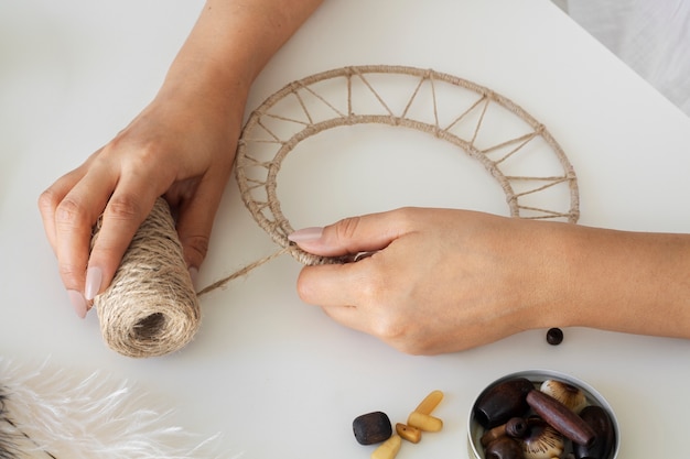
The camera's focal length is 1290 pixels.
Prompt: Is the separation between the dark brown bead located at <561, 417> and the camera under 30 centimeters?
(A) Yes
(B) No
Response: B

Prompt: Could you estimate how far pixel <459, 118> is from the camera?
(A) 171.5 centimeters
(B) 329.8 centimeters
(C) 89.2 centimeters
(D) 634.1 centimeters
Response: C

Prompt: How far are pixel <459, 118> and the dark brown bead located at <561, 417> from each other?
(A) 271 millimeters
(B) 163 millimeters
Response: A

